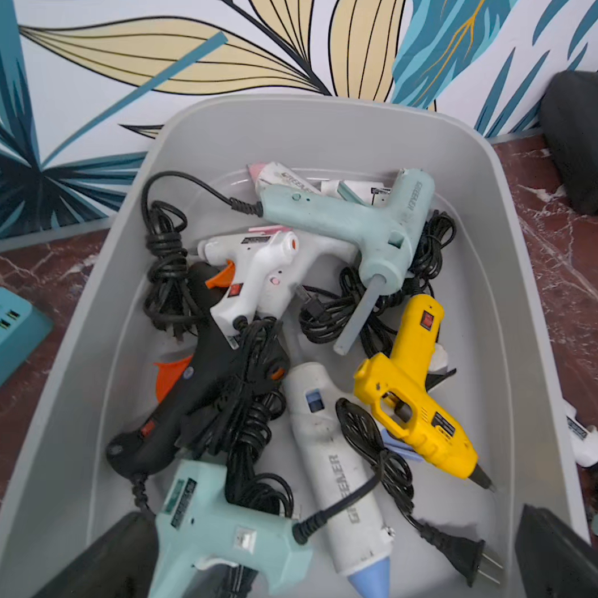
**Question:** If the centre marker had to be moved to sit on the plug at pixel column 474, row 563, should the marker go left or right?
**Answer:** right

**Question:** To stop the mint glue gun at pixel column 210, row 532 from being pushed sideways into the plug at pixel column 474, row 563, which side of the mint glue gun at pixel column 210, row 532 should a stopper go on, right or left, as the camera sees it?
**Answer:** right

